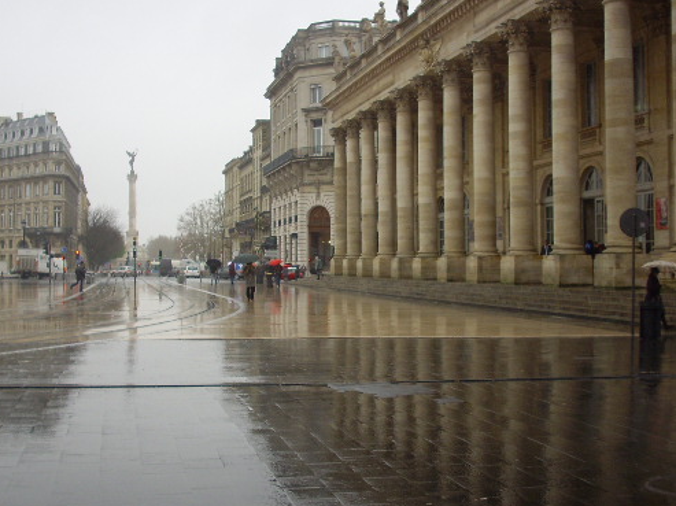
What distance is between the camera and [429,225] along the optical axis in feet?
139

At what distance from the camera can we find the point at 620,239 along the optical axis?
2613 centimetres

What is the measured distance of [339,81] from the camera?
184ft

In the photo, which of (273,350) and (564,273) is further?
(564,273)

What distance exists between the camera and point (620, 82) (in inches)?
1015

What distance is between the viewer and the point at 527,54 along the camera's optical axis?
107ft

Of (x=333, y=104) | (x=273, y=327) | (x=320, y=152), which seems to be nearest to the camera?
(x=273, y=327)

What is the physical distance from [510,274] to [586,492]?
2653cm

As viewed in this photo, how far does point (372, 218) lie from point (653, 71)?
23486 millimetres

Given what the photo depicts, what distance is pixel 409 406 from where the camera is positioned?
32.8 feet

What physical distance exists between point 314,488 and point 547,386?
6.15 metres

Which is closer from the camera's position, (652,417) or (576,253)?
(652,417)

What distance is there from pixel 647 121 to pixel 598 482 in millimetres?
25767

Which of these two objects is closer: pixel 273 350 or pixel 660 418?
pixel 660 418

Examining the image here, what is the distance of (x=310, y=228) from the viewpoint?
75353 mm

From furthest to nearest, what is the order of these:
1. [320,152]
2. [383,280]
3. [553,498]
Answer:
1. [320,152]
2. [383,280]
3. [553,498]

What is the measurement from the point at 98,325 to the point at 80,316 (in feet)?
14.6

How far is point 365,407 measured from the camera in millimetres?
9851

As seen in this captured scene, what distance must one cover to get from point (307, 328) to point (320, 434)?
13308mm

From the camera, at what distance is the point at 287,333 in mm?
19723

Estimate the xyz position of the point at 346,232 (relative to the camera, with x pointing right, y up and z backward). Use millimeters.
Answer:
(554, 1383, -56325)

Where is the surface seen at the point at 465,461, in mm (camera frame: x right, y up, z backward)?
(1085, -1772, -7202)

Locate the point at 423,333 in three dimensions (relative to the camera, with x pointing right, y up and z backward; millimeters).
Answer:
(2017, -1916, -19992)
